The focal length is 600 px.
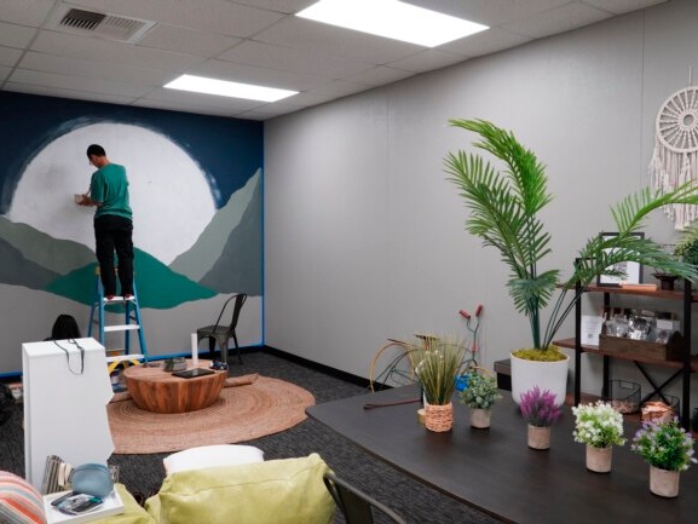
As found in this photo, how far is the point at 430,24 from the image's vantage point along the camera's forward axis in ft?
12.6

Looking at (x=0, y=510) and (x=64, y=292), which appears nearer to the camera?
(x=0, y=510)

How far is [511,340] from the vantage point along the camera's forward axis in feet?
14.2

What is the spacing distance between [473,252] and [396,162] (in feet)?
3.99

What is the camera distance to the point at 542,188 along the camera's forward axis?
10.2 feet

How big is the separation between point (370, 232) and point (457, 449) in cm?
363

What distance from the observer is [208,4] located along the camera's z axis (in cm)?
345

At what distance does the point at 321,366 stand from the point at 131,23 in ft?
12.4

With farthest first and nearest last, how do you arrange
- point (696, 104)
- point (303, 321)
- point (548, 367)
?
point (303, 321) → point (696, 104) → point (548, 367)

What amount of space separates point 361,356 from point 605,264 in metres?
3.35

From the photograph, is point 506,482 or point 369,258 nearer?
point 506,482

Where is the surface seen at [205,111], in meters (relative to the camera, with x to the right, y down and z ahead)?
(-1.61, -1.68, 6.74)

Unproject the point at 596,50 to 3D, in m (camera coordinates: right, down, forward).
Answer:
(1.55, -1.32, 3.71)

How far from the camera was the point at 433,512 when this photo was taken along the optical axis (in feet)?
10.4

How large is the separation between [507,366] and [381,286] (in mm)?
1690

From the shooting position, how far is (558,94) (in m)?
3.95

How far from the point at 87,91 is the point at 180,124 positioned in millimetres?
1184

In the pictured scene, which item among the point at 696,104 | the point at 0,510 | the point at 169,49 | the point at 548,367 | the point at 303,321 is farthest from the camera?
the point at 303,321

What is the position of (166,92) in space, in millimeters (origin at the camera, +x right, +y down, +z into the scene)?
(-1747, -1621, 5761)

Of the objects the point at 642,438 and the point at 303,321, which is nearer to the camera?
the point at 642,438

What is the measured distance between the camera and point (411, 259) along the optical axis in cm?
517

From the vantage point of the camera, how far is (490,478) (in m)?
1.87

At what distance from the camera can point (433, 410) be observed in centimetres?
232
